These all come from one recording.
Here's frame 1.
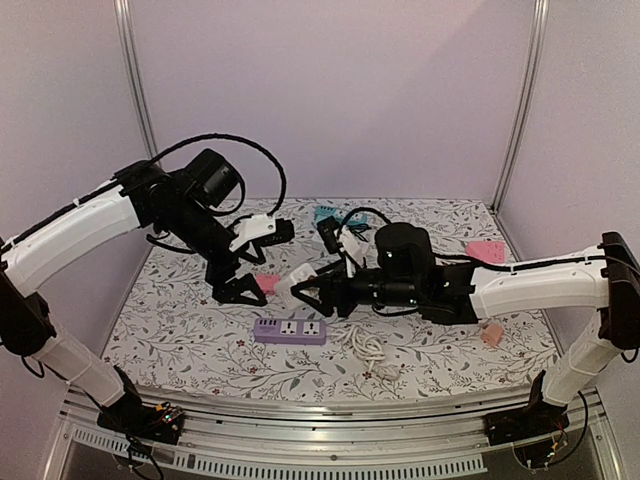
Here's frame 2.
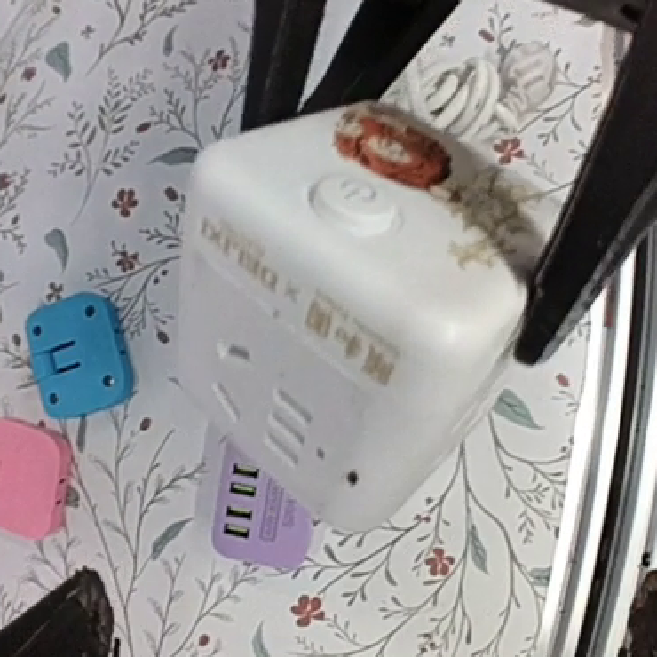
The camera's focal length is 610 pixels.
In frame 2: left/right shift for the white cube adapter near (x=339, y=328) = 0.2 inches left
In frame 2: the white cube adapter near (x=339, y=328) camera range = 3.3 inches
